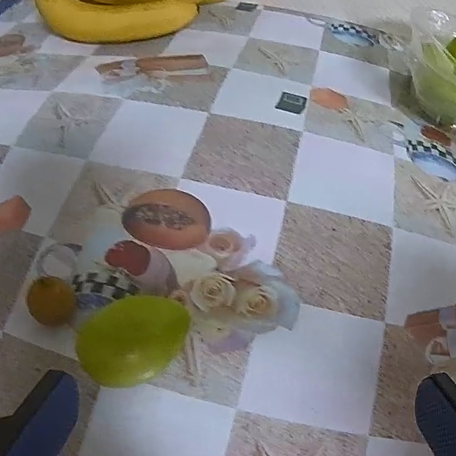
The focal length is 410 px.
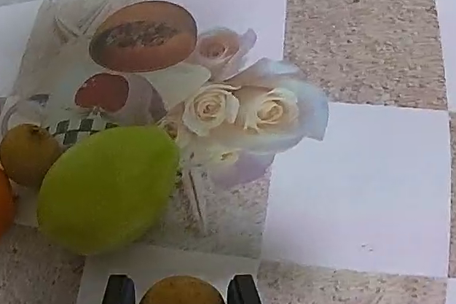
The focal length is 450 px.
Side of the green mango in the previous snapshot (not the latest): left.
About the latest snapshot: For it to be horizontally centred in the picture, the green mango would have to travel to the right.
